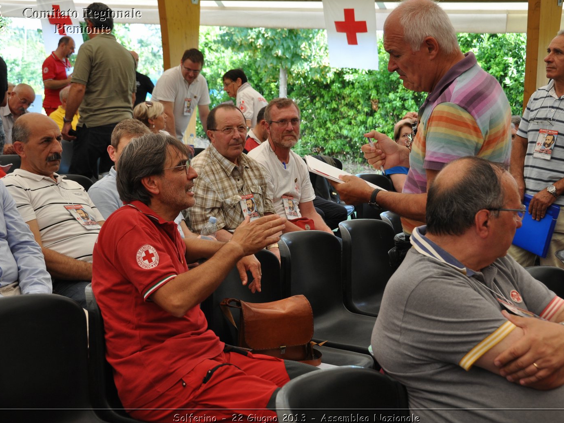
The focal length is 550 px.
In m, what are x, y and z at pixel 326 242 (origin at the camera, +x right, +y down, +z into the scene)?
(0.23, 0.16, 2.85)

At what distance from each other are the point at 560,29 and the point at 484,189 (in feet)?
17.4

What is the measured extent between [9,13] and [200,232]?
722 centimetres

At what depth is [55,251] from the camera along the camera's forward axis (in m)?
2.76

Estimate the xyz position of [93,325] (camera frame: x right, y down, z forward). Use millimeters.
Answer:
(-615, 372, 1801)

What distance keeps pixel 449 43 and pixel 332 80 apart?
34.9ft

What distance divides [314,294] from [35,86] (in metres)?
11.5

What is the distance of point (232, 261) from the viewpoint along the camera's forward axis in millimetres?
1775

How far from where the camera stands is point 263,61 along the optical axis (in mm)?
12086

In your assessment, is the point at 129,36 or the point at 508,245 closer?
the point at 508,245

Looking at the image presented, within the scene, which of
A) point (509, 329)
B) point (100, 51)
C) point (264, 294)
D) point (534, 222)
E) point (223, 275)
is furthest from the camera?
point (100, 51)

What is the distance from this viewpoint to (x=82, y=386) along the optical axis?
6.00 ft

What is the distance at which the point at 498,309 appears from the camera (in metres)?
1.40

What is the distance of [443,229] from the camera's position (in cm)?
145

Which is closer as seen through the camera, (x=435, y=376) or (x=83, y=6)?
(x=435, y=376)

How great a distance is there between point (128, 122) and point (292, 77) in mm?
9720

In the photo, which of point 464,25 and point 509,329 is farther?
point 464,25

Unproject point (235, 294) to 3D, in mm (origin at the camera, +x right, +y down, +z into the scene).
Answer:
(-208, 370, 2456)

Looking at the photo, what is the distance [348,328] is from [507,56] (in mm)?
9894

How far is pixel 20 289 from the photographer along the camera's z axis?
2435 mm

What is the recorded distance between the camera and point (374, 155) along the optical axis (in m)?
2.52

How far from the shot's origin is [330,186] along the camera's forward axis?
6.07 m

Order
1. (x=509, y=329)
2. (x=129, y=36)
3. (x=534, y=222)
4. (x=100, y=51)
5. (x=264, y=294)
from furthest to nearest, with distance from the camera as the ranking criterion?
(x=129, y=36) → (x=100, y=51) → (x=534, y=222) → (x=264, y=294) → (x=509, y=329)
